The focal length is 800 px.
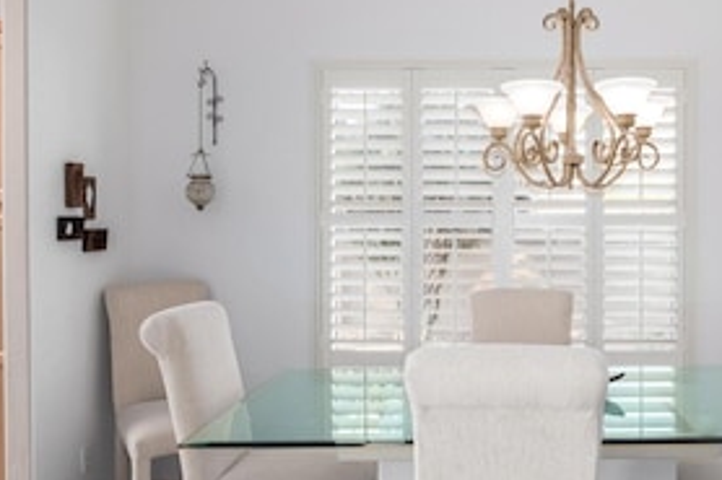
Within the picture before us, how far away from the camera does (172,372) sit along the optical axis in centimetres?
264

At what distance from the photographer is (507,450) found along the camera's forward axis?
1816 millimetres

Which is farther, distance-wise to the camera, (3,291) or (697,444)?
(3,291)

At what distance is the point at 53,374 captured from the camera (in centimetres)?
363

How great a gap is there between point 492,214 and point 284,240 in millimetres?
1066

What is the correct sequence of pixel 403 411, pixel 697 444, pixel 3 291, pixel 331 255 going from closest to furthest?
1. pixel 697 444
2. pixel 403 411
3. pixel 3 291
4. pixel 331 255

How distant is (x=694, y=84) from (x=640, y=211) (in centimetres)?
70

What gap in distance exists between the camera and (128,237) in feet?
14.2

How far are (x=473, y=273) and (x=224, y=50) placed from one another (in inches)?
67.2

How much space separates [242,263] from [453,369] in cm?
257

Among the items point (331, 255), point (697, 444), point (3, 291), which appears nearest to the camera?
point (697, 444)

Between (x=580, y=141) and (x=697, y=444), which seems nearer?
(x=697, y=444)

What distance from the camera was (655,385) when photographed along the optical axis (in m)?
2.68

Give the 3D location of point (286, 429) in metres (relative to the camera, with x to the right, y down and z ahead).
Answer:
(-0.19, 0.54, 2.35)

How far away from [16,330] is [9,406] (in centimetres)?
30

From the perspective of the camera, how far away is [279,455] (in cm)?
290

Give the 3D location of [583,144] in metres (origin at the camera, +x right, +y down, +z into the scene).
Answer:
(1.12, -0.48, 3.87)

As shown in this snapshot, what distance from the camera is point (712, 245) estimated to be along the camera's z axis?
12.4 feet

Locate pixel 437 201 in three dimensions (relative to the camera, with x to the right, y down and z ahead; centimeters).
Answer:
(41, -20, 404)

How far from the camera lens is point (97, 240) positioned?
12.8 feet

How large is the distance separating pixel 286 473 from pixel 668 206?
2.30 m

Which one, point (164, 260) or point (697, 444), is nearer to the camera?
point (697, 444)

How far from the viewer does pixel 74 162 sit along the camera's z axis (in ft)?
12.4
